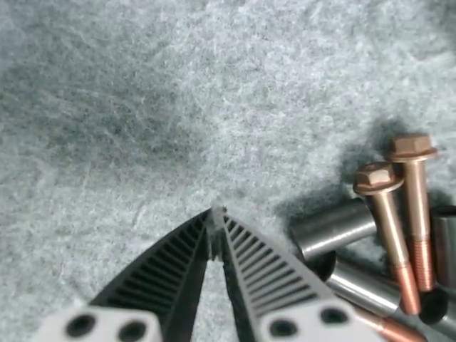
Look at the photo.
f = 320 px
For a 1.6 inches opening, is the steel sleeve located at (334,229) narrow enough? Yes or no? Yes
Compute the real length of the steel sleeve located at (334,229). Report lengths in inches. Digits only. 1.4
